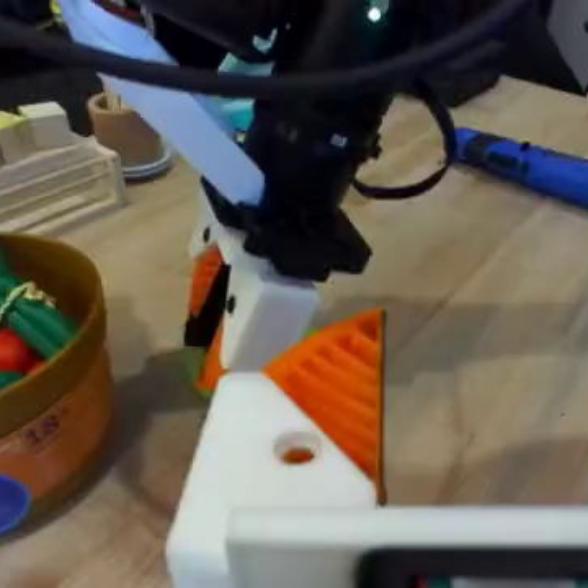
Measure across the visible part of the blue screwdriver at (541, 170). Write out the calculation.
True span ≈ 4.3 cm
Edge pixels: (537, 189), (548, 148)
Span in the image = √((548 − 537)² + (189 − 148)²) = 42 px
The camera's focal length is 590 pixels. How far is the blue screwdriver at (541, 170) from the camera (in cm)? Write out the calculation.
Distance from the camera = focal length × true span ÷ span in the image = 590 × 4.3 ÷ 42 = 60.4 cm
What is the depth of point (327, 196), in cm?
28.7
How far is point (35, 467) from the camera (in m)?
0.269
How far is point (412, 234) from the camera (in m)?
0.547
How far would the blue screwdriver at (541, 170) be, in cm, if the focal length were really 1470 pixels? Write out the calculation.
Distance from the camera = focal length × true span ÷ span in the image = 1470 × 4.3 ÷ 42 = 150.5 cm
